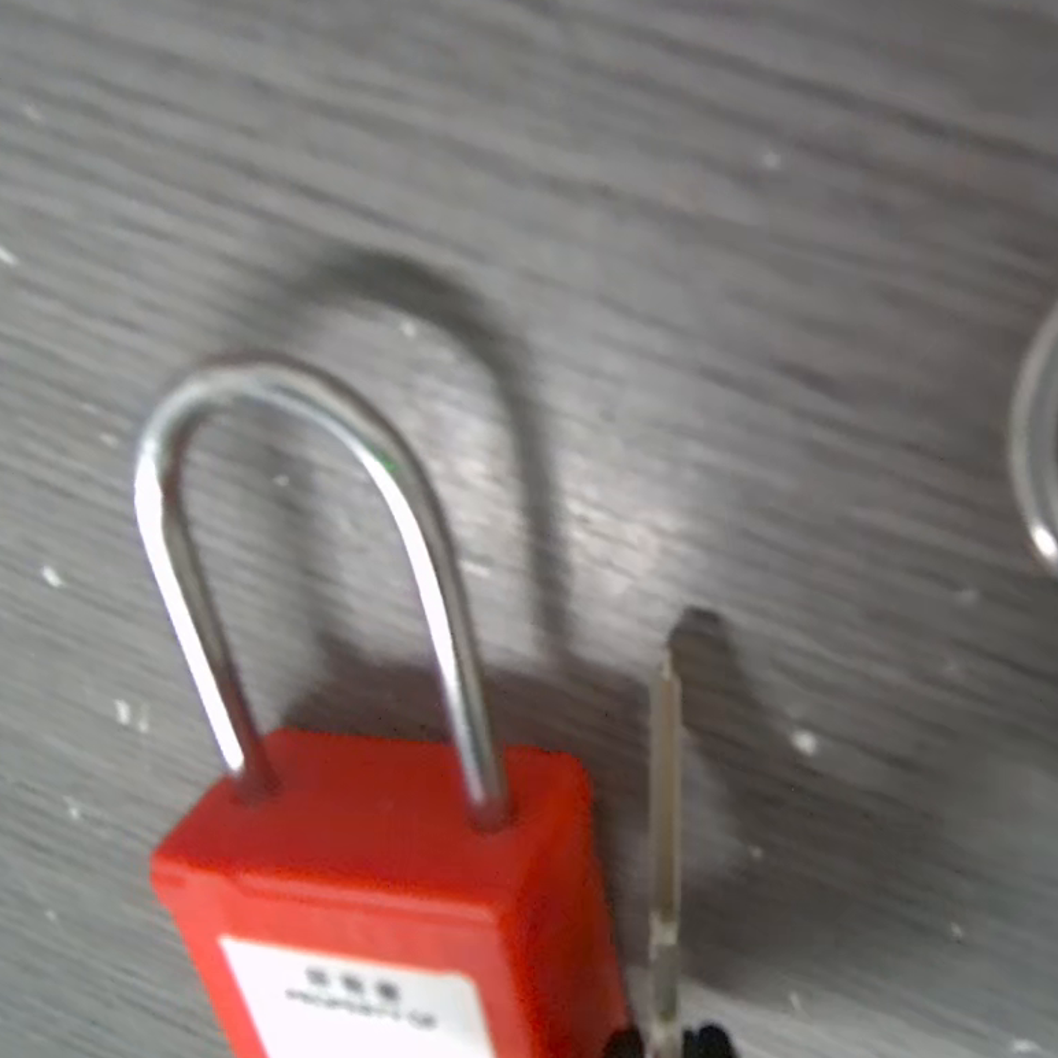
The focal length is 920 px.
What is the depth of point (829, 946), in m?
0.097
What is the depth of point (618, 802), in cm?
9.6
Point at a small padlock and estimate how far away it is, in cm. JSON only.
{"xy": [383, 890], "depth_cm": 8.2}
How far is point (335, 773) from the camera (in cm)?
9.5
